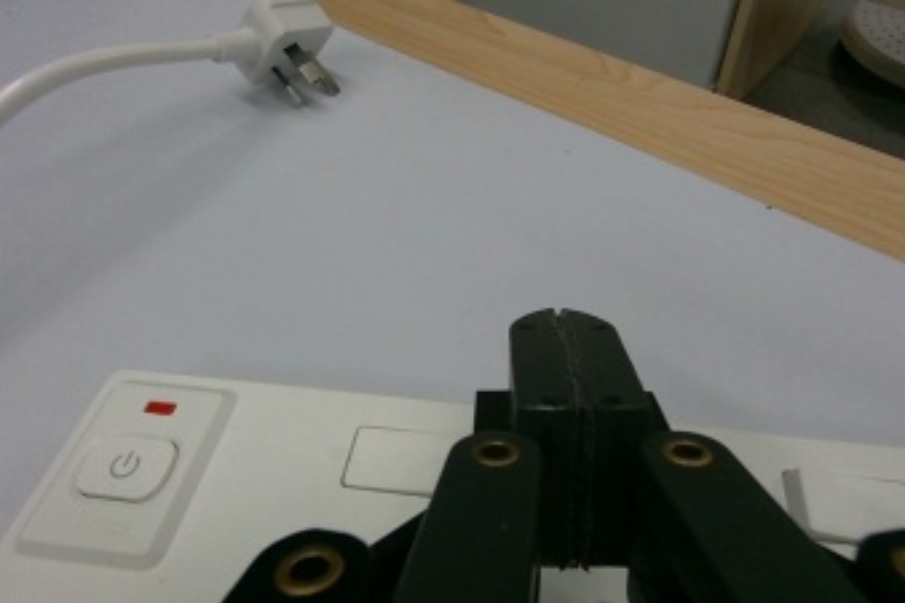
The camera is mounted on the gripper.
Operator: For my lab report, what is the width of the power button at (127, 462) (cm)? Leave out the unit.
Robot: 1.3
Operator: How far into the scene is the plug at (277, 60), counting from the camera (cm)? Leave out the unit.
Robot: 23.9
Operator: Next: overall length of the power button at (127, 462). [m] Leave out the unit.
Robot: 0.018
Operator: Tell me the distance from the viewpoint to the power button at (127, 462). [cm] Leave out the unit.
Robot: 11.7
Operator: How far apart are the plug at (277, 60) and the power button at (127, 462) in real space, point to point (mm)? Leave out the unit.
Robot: 184
